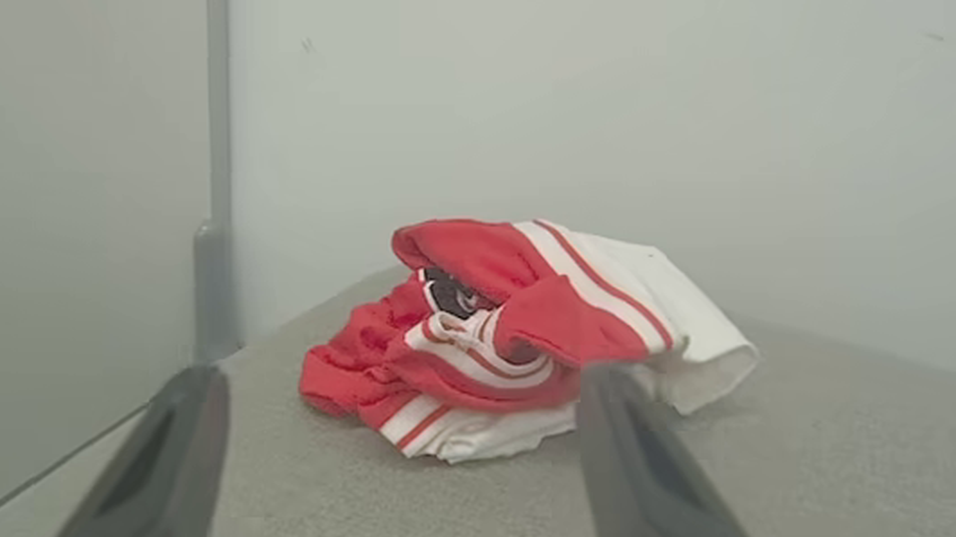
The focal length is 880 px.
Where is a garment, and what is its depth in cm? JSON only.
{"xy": [529, 299], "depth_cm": 34.8}
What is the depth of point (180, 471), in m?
0.090
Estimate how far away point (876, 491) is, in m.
0.365
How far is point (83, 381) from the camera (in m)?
0.824
